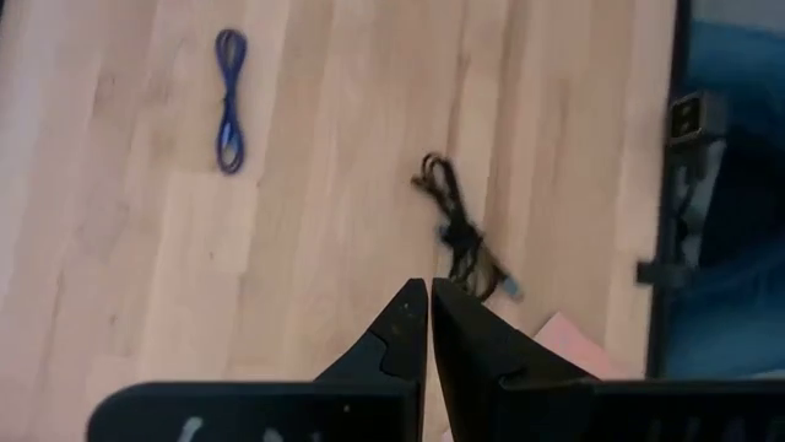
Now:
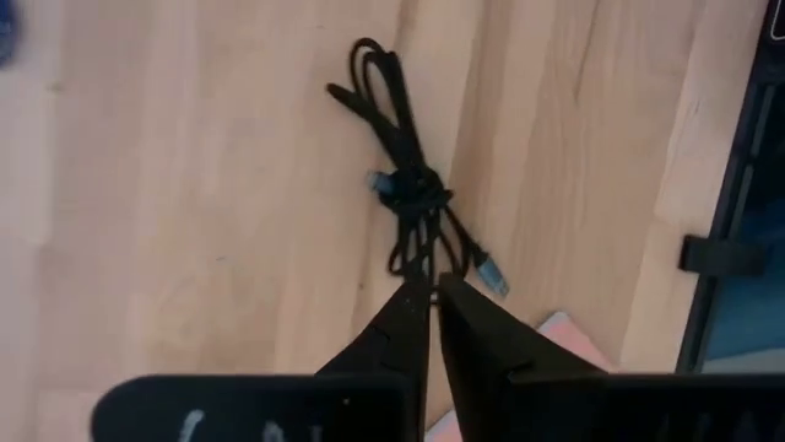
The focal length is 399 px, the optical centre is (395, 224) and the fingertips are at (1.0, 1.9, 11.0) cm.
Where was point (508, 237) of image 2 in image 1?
[521, 263]
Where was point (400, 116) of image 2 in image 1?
[452, 193]
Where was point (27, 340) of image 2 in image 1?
[230, 330]
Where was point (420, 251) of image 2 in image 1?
[466, 271]
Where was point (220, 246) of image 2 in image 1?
[345, 272]
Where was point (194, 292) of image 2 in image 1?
[327, 301]
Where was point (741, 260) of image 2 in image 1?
[678, 277]
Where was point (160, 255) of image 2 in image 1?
[309, 279]
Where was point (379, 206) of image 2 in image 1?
[442, 245]
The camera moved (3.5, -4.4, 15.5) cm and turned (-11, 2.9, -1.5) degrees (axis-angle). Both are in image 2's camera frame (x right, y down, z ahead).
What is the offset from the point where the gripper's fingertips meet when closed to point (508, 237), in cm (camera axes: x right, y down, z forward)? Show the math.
Match in image 1: (521, 263)
Lens distortion: small
With the camera's turn undone = (521, 263) rotated by (11, -2.9, 1.5) degrees = (499, 189)
Parallax in y = 189 - 237 = -48 px
Pixels from centre = 189 - 224 = -35 px
Depth = (focal length * move down - pixels from centre * move ahead) / parallax = (399 * (-4.4) - (-35) * 15.5) / (-48) = (-1755.6 - (-542.5)) / (-48) = -1213.1 / (-48) = 25.3 cm
Right of the camera = (x - centre x) * depth / focal length = (508 - 395) * 25.3 / 399 = 7.2 cm
Down from the camera = (y - centre y) * depth / focal length = (237 - 224) * 25.3 / 399 = 0.8 cm
Offset = (right, down, depth) - fingertips = (7.2, 0.8, 25.3) - (1.0, 1.9, 11.0) = (6.2, -1.1, 14.3) cm
Is that point where the fingertips would close? no
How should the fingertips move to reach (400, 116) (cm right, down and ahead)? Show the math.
Match in image 1: (452, 193)
Lens distortion: small
With the camera's turn undone = (452, 193) rotated by (11, -2.9, 1.5) degrees = (435, 116)
Parallax in x = 435 - 400 = 35 px
Pixels from centre = 435 - 395 = 40 px
Depth = (focal length * move right - pixels from centre * move ahead) / parallax = (399 * 3.5 - 40 * 15.5) / 35 = (1396.5 - 620) / 35 = 776.5 / 35 = 22.2 cm
Right of the camera = (x - centre x) * depth / focal length = (400 - 395) * 22.2 / 399 = 0.3 cm
Down from the camera = (y - centre y) * depth / focal length = (116 - 224) * 22.2 / 399 = -6.0 cm
Offset = (right, down, depth) - fingertips = (0.3, -6.0, 22.2) - (1.0, 1.9, 11.0) = (-0.7, -7.9, 11.2) cm
Is that point where the fingertips would close? no
